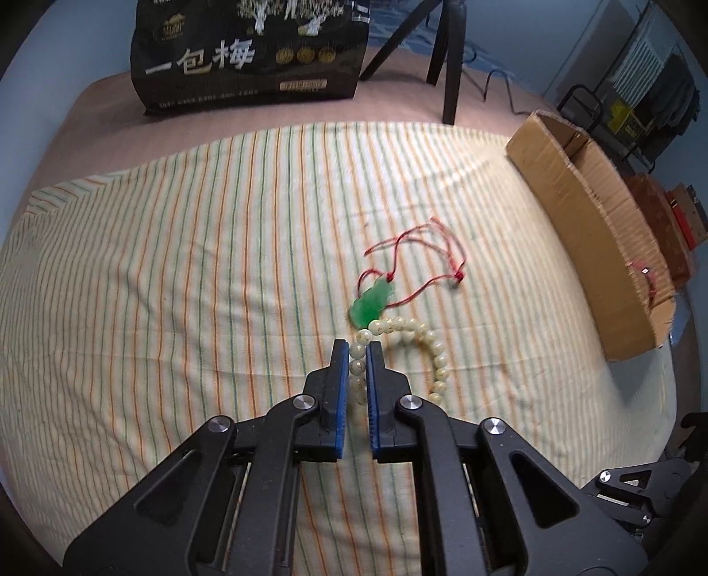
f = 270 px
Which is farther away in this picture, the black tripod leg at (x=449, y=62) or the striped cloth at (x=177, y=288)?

The black tripod leg

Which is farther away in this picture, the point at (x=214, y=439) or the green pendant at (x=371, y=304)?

The green pendant at (x=371, y=304)

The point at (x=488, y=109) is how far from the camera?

30.9 cm

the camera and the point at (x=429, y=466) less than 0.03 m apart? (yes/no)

No

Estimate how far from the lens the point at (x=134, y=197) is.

15.2 cm

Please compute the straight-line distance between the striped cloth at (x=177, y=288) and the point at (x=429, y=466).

15.2 cm

